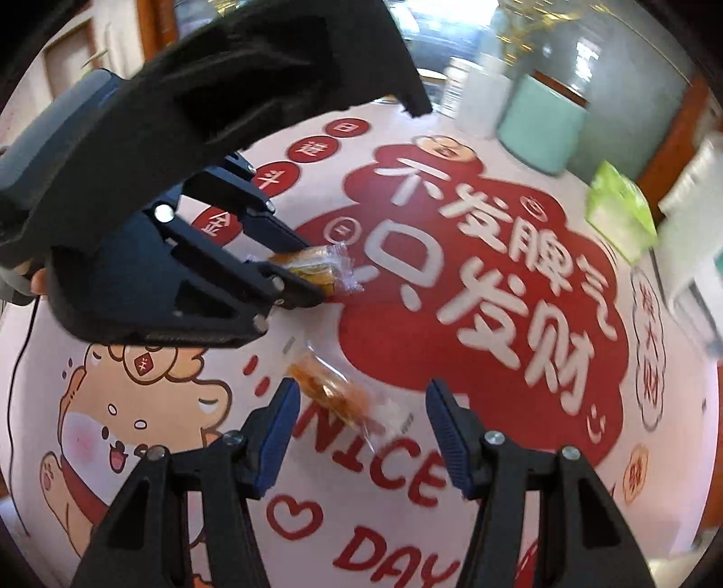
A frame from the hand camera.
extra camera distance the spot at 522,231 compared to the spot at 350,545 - 11.3cm
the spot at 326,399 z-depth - 13.2cm
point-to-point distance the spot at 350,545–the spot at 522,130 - 45.1cm
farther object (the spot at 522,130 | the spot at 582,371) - the spot at 522,130
